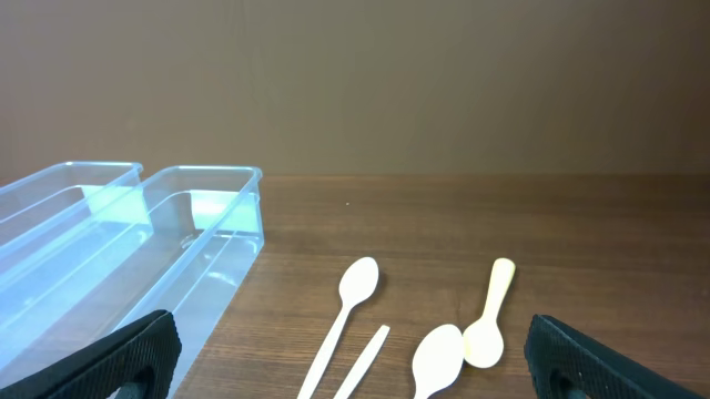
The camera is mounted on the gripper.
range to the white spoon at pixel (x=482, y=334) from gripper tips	25.8 cm.
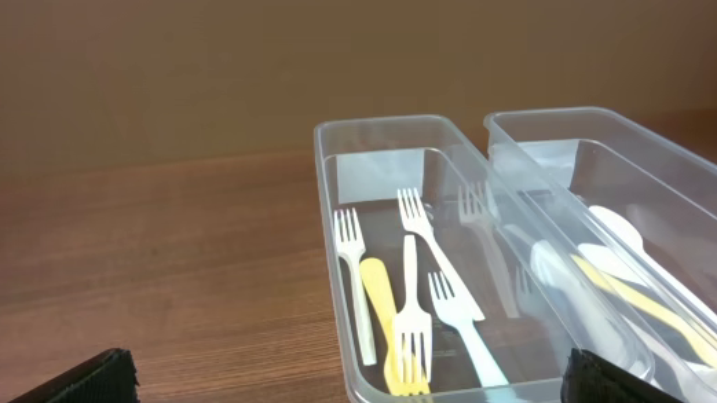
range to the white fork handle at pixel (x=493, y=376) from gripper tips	23.4 cm.
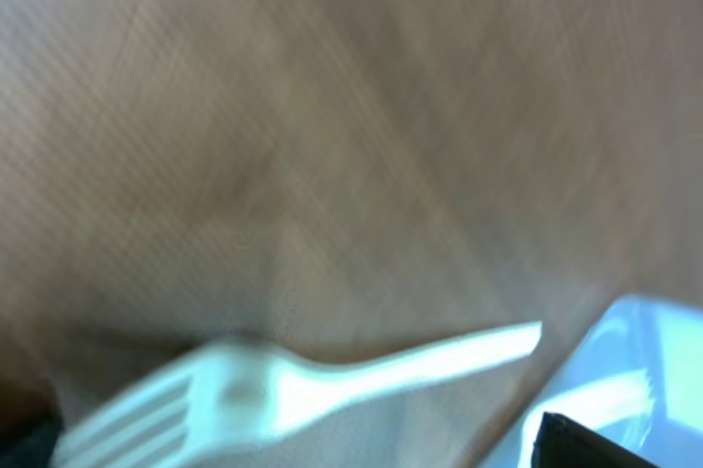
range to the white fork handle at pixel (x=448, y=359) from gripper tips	8.3 cm.
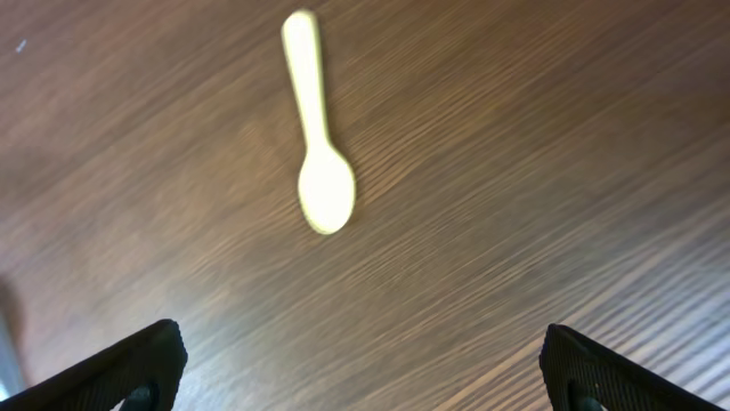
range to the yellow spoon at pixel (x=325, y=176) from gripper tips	15.0 cm.
